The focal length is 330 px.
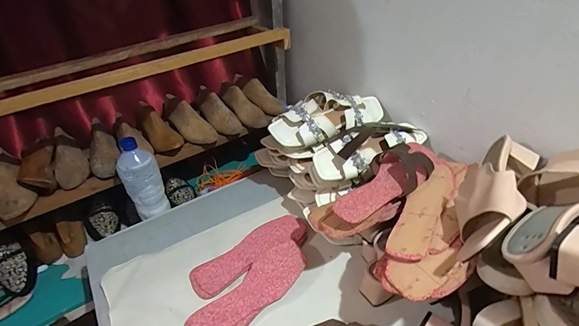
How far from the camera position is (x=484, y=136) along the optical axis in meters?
0.615

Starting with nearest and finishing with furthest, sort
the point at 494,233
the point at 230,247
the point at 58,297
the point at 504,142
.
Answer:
the point at 494,233 → the point at 504,142 → the point at 230,247 → the point at 58,297

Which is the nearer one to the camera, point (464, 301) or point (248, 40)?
point (464, 301)

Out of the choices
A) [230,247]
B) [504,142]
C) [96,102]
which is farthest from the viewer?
[96,102]

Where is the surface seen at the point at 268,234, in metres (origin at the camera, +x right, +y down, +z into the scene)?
(-0.044, 0.152, 0.704)

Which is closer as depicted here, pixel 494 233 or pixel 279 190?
pixel 494 233

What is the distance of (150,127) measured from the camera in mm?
928

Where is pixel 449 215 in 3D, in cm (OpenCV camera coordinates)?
(24.4, 7.9, 50.3)

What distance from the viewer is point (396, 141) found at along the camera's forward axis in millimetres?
658

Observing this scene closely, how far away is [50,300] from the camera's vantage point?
79.0 cm

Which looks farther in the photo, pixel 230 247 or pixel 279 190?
pixel 279 190

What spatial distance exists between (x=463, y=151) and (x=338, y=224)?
0.310 meters

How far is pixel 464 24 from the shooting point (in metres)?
0.599

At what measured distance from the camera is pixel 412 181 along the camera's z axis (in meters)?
0.566

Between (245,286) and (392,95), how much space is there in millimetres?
525

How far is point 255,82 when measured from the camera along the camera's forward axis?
1.034 metres

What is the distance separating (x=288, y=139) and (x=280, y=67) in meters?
0.427

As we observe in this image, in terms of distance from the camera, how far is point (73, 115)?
2.962ft

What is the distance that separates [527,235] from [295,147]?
16.94 inches

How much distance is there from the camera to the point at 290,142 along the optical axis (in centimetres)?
69.4

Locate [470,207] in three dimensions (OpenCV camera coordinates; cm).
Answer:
(23.7, 5.8, 43.2)

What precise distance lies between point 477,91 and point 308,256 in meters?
0.452

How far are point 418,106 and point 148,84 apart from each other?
2.584 feet
